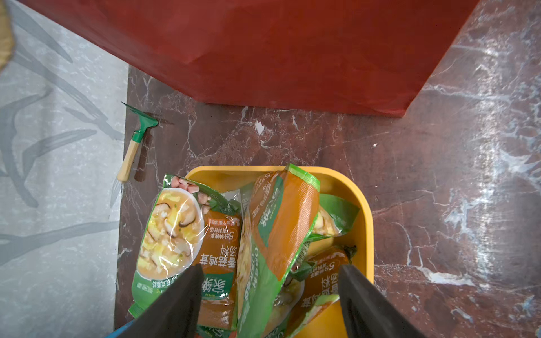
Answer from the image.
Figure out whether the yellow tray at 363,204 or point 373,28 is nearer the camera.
point 373,28

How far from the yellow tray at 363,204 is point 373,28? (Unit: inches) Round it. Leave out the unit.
5

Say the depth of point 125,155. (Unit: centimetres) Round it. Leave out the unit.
45

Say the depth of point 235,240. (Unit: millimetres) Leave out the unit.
233

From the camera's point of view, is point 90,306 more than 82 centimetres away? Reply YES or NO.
NO

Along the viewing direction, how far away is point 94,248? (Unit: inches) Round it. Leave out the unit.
17

